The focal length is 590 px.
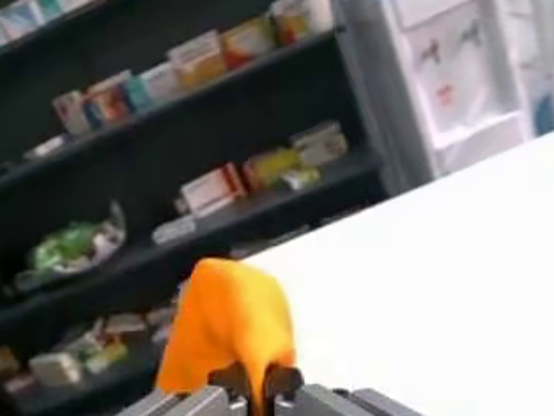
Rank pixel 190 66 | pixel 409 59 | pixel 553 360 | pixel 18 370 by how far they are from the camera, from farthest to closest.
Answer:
pixel 18 370 → pixel 190 66 → pixel 409 59 → pixel 553 360

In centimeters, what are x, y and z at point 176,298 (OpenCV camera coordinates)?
(-35.5, 31.5, 200.4)

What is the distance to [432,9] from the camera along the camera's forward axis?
1.463m

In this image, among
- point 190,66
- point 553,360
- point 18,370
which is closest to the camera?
point 553,360

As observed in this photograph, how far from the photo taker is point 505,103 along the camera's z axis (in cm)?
161.4

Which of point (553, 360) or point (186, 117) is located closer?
point (553, 360)

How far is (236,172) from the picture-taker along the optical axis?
182.1 cm

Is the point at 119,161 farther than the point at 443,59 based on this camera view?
Yes

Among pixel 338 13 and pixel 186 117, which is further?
pixel 186 117

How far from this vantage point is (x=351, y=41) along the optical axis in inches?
68.41

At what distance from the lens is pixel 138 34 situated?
1.732 metres

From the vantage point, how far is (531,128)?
162.6 cm

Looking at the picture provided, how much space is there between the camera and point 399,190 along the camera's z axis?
1.901 meters

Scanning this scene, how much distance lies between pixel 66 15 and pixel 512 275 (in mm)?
1341

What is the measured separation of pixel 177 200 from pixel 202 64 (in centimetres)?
41.9

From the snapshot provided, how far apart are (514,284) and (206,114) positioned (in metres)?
1.475

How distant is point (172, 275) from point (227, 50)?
0.769 metres

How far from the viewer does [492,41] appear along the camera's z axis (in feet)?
5.059

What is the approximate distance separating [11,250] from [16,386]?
490 millimetres

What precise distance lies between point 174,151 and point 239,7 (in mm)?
470

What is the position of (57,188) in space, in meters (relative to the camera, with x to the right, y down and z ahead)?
(-0.711, -0.063, 1.832)

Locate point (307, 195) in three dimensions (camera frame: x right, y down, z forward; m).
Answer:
(0.079, -0.033, 1.652)

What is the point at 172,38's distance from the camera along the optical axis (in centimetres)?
174.8
